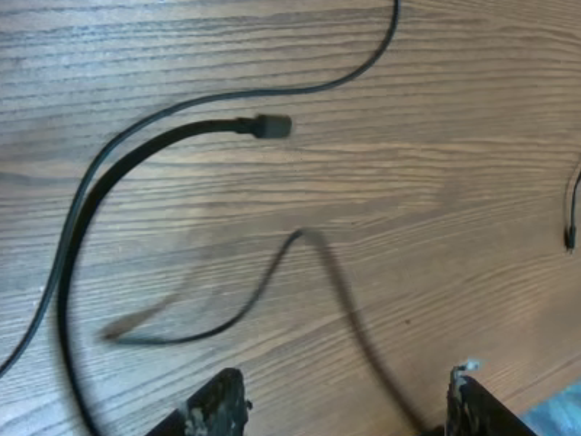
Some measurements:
depth of the surface at (34, 291)	334 millimetres.
the surface at (135, 432) distance to camera	392 millimetres.
the surface at (497, 50) distance from lens	479 millimetres.
the surface at (76, 86) range from camera	317 millimetres.
